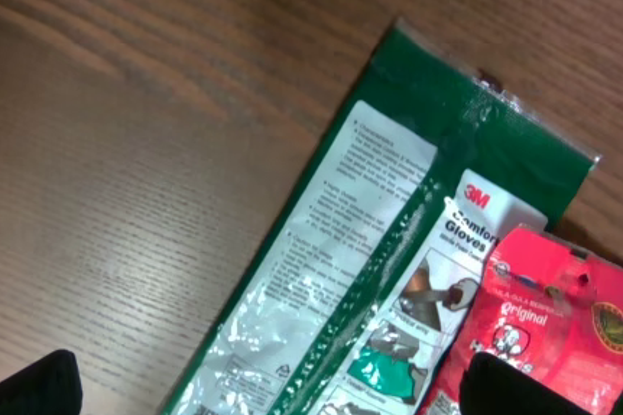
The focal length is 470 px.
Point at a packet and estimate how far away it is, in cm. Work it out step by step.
Location: (440, 168)
Endpoints: (263, 245), (439, 356)
Span in the image = √((439 − 263)² + (356 − 245)²) = 208 px
Actual span ≈ 11.9 cm
Distance from the camera = focal length × actual span ÷ span in the image = 470 × 11.9 ÷ 208 = 26.9 cm
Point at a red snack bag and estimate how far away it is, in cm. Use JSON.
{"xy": [564, 317], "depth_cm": 24.9}
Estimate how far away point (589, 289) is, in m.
0.258
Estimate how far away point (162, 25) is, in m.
0.240
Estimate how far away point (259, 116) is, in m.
0.252
